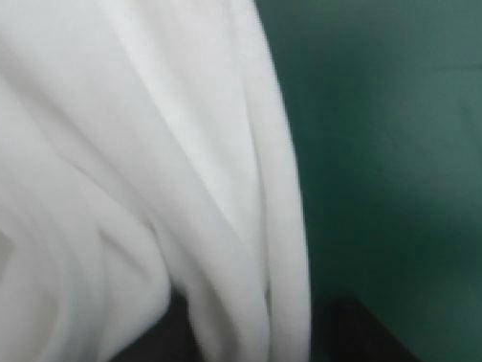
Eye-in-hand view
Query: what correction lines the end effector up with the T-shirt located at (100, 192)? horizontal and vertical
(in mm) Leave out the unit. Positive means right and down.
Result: (-39, -37)
